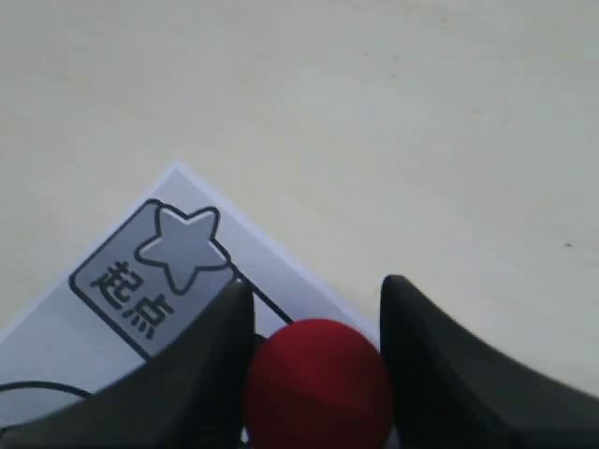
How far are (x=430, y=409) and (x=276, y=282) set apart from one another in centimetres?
11.8

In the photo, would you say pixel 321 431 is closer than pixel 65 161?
Yes

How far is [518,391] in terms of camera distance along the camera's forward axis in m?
0.064

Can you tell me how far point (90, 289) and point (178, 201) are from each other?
0.165 feet

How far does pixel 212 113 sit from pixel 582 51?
0.594 ft

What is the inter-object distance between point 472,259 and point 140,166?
0.150 m

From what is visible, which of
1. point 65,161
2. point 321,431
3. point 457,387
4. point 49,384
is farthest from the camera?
point 65,161

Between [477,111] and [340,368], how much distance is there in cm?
16.1

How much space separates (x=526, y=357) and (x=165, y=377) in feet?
0.539

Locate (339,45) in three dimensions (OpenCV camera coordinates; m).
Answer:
(0.020, -0.078, 0.225)

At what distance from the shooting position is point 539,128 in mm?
214

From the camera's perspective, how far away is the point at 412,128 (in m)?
0.213

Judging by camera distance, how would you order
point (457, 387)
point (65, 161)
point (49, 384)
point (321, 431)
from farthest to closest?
point (65, 161) > point (49, 384) > point (321, 431) > point (457, 387)

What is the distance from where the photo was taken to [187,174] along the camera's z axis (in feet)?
0.673

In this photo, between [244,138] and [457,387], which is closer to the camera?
[457,387]

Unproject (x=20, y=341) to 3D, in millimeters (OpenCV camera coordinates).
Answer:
(-111, 54, 186)

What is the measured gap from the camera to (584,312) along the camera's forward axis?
192 millimetres

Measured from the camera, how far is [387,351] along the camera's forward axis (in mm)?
111

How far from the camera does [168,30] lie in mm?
226

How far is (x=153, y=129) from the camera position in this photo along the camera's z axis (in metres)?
0.211

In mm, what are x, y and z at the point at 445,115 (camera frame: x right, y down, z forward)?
(68, -42, 215)

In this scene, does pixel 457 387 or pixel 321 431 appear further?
pixel 321 431

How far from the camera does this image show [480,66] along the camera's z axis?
22.3 centimetres
